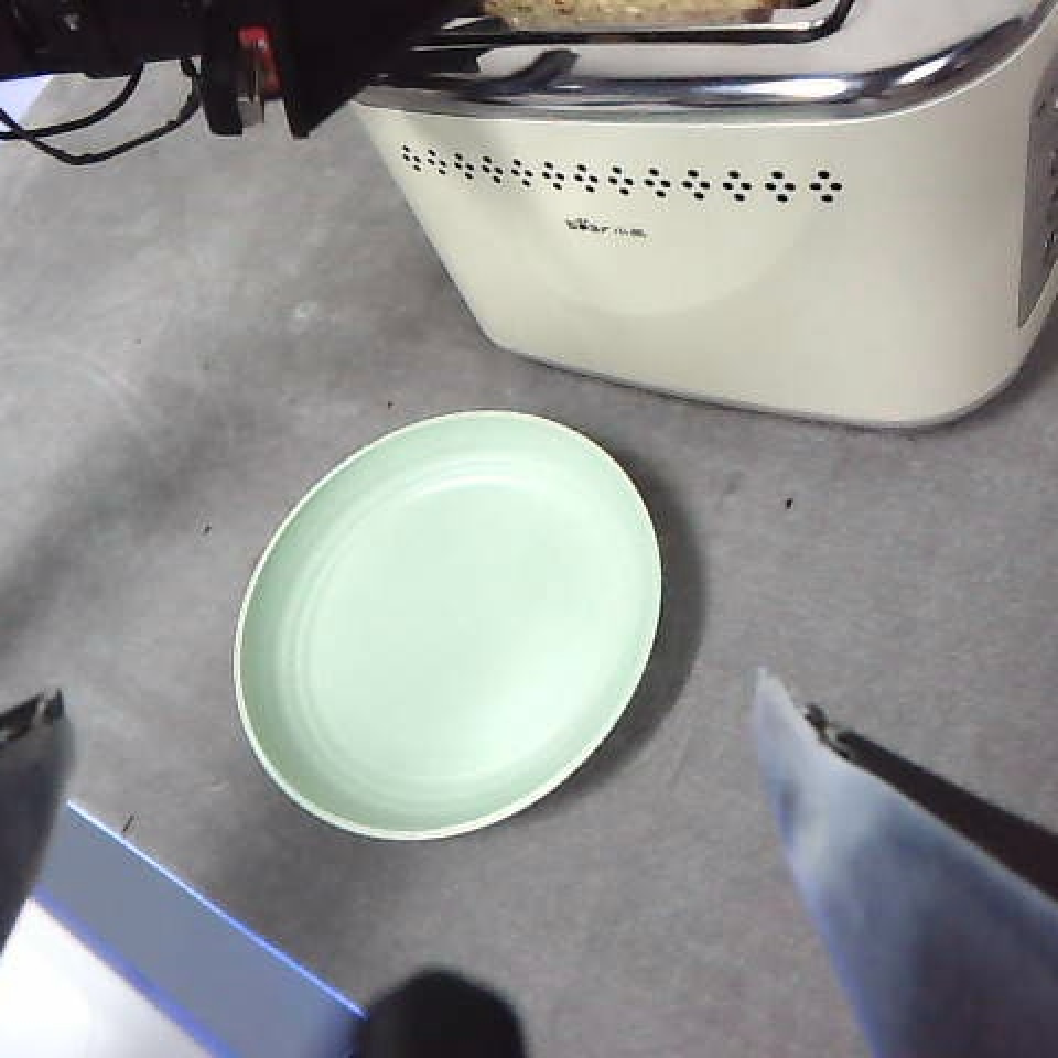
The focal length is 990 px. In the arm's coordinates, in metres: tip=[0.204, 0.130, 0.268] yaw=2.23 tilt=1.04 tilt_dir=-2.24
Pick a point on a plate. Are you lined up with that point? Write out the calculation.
Plate: at (450, 620)
Going straight down, the gripper lands at: (708, 1030)
Error right in the picture ~ -0.083 m
Error up in the picture ~ 0.166 m
Picture right, in the arm's axes = (cos(yaw), sin(yaw)) = (cos(2.23), sin(2.23)) = (-0.612, 0.790)
Picture up, in the arm's axes = (-sin(yaw), cos(yaw)) = (-0.790, -0.612)
Move = error right * picture right + error up * picture up = -0.083 * (-0.612, 0.790) + 0.166 * (-0.790, -0.612) = (-0.080, -0.167) m
Target = tip + move = (0.204, 0.130) + (-0.080, -0.167) = (0.124, -0.037) m
Distance to move = sqrt((-0.080)**2 + (-0.167)**2) = 0.185 m
Lined up (within 0.02 m)? 0.185 >= 0.02, so no
